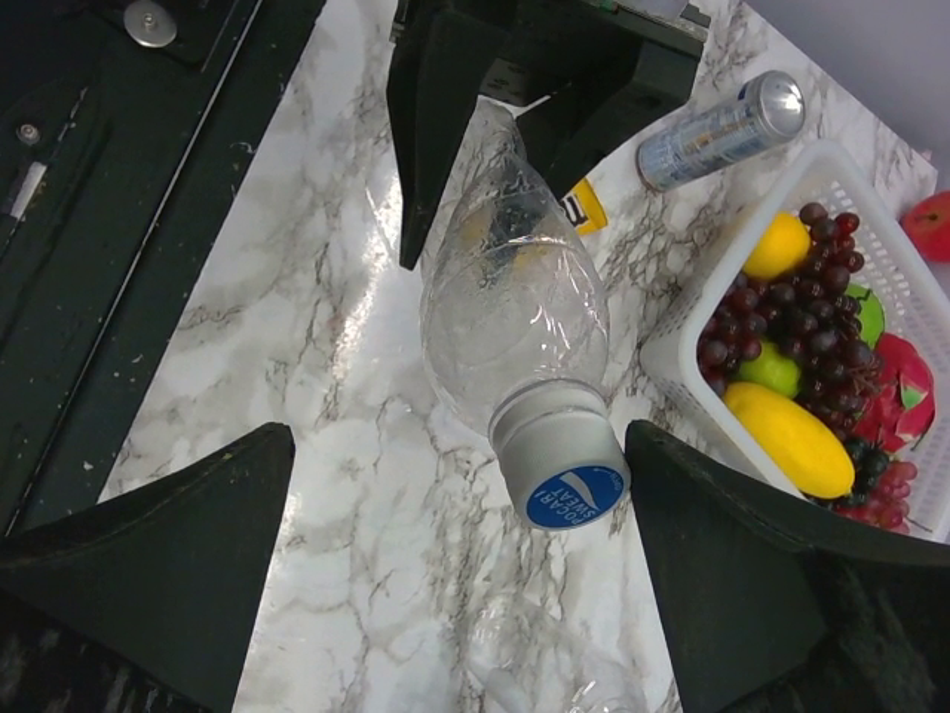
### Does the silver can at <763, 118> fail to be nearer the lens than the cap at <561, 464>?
yes

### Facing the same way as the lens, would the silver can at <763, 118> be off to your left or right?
right

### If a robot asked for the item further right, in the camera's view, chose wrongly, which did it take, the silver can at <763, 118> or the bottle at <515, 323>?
the bottle

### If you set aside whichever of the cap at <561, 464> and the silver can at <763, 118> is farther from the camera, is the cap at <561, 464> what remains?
yes

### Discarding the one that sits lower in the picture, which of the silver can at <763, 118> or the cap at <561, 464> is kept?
the silver can

